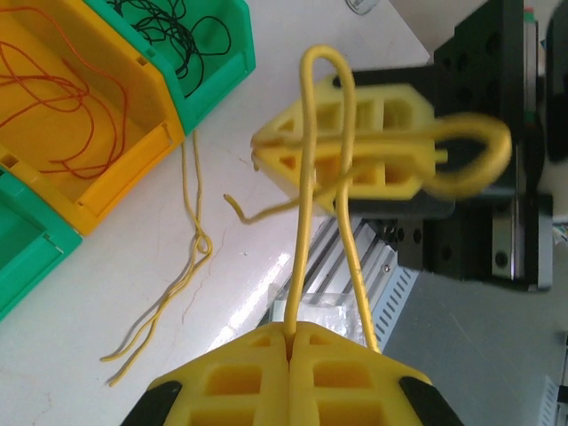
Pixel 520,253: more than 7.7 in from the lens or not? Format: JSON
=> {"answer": false}
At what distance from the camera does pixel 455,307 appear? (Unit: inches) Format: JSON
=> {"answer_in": 19.8}
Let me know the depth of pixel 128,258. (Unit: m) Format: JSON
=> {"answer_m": 0.298}
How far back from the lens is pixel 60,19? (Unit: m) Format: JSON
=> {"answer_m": 0.260}
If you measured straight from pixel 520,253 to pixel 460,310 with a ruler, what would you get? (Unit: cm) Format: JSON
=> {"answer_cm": 44.5}
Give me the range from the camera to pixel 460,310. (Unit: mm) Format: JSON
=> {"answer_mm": 507}
